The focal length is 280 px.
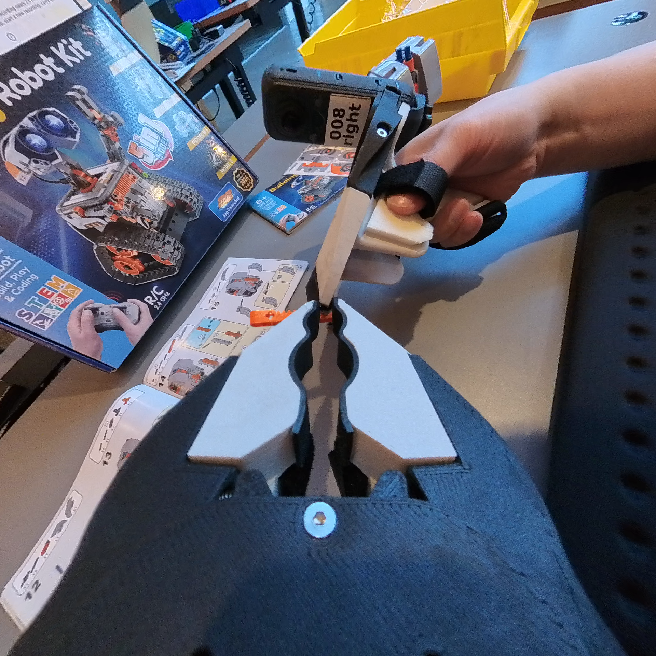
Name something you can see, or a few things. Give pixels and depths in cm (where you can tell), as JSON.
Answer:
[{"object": "smooth yellow plastic bin", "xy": [426, 35]}, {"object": "matte grey table", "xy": [479, 337], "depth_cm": 20.9}]

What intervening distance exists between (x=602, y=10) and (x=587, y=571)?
0.692 m

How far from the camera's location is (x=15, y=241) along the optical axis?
0.794 ft

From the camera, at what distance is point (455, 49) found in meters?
0.346

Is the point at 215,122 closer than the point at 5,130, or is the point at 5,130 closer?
the point at 5,130

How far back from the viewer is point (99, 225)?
0.280m

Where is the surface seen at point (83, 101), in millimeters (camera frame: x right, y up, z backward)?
(-245, 227, -275)

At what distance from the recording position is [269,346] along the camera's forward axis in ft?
0.327

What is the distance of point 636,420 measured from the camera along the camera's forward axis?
0.140 m

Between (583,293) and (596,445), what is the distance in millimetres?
102

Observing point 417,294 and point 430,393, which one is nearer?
point 430,393

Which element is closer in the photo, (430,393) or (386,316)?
(430,393)

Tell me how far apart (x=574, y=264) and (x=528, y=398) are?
0.384 ft

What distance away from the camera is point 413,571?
0.044 m

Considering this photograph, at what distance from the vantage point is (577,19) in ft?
1.339

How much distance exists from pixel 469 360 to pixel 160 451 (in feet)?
0.652

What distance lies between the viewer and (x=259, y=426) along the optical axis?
0.235 ft

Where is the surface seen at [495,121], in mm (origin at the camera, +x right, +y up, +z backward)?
(100, 124, -165)
